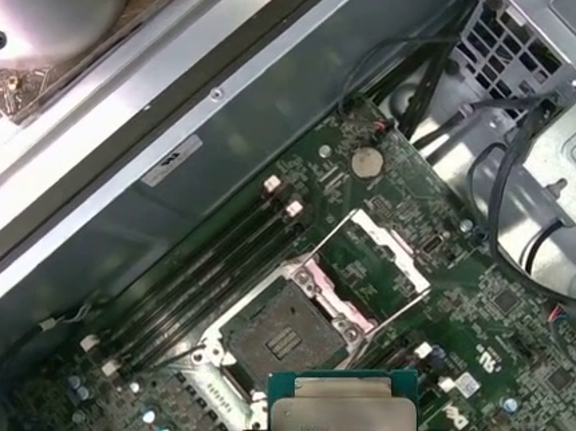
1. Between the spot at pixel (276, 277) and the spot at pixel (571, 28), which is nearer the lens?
The spot at pixel (571, 28).
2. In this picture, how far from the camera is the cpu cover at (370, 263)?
331 millimetres.
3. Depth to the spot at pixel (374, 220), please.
335 millimetres.
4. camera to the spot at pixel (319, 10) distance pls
198 millimetres.
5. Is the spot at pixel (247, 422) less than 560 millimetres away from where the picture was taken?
Yes.
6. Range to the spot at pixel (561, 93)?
279 millimetres.
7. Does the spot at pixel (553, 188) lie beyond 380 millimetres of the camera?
No.
